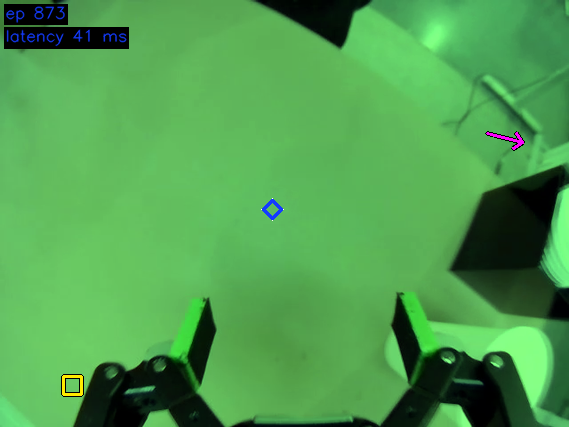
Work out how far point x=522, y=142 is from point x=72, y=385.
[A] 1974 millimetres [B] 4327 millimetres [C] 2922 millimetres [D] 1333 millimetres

[A]

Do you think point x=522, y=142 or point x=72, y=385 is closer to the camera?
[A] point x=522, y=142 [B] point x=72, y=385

[B]

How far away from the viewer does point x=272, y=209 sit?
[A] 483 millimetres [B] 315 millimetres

[B]

